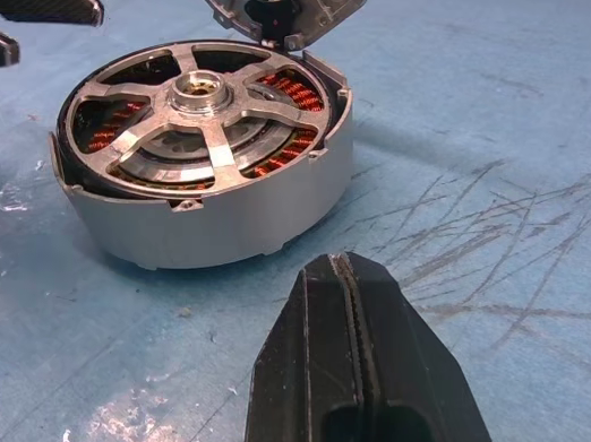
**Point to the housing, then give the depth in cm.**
x=198, y=211, 12 centimetres

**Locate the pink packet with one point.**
No pink packet in view, so I can't say.

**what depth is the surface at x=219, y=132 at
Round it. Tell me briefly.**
13 centimetres or so.

